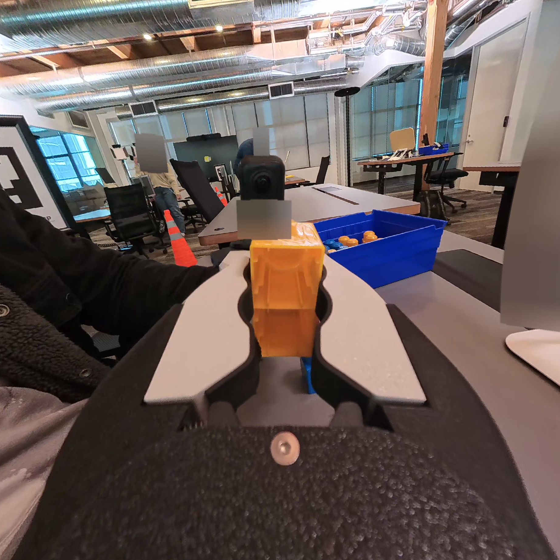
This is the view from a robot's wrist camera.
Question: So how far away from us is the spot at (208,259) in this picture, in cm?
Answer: The camera is 78.3 cm from the spot at (208,259).

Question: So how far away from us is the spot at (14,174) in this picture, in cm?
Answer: The camera is 64.3 cm from the spot at (14,174).

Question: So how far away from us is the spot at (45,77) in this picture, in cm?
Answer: The camera is 405.8 cm from the spot at (45,77).

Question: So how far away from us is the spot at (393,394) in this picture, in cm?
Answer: The camera is 6.3 cm from the spot at (393,394).

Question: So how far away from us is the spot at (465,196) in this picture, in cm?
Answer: The camera is 436.6 cm from the spot at (465,196).

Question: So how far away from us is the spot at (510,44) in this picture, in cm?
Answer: The camera is 366.9 cm from the spot at (510,44).

